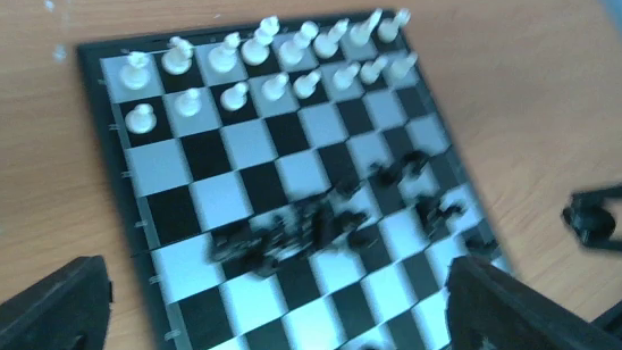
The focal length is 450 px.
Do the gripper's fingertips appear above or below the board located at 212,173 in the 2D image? Below.
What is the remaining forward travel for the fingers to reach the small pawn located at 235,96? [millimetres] 216
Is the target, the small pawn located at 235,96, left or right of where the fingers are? left
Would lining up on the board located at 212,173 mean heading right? No.
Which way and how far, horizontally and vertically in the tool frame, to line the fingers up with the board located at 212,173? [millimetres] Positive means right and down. [-43, 81]
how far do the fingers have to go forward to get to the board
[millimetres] 179
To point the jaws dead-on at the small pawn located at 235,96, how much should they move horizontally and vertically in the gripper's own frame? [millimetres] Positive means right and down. [-30, 41]
